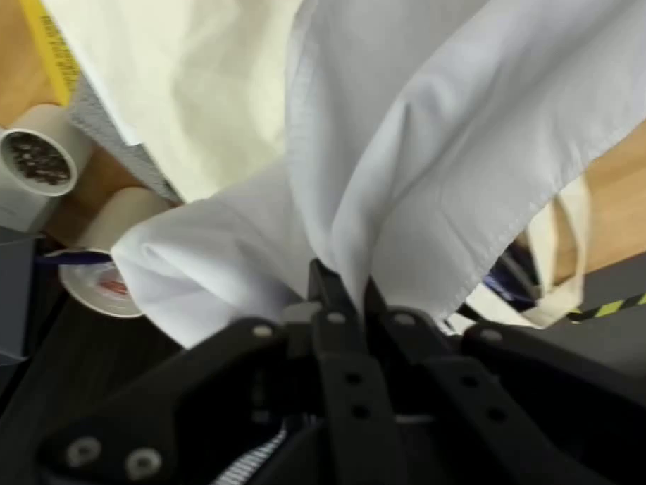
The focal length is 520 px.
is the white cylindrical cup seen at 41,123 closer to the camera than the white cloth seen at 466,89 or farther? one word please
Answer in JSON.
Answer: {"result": "farther"}
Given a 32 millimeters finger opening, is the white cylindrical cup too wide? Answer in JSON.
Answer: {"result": true}
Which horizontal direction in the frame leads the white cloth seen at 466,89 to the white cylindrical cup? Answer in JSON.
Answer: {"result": "left"}
